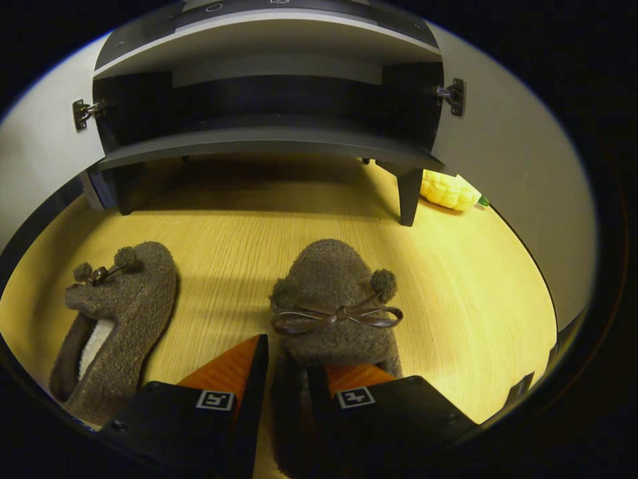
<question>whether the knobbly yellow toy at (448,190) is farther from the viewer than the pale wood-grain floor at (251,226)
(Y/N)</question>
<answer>Y</answer>
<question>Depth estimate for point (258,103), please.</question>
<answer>41.8 centimeters</answer>
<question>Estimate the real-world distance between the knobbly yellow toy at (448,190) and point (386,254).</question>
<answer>20.4 centimeters</answer>
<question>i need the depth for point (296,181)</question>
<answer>36.0 centimeters</answer>
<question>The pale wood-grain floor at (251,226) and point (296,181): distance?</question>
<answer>14.8 centimeters</answer>
